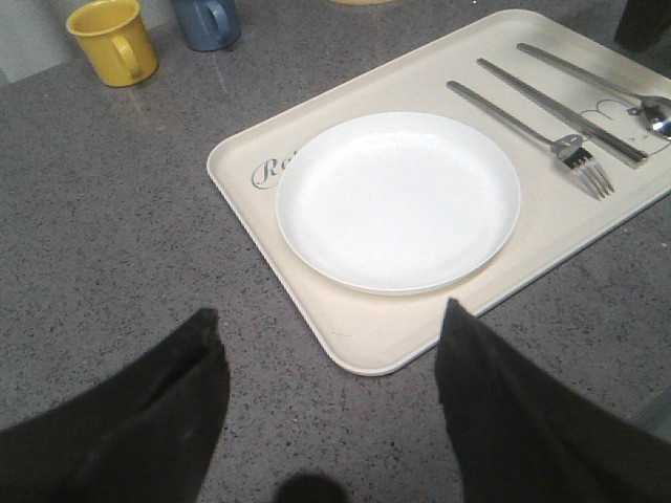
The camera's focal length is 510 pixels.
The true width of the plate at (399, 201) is 7.1 in.
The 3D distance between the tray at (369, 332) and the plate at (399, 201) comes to 4.6 in.
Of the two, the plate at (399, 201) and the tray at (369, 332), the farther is the plate.
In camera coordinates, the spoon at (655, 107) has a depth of 16.9 in.
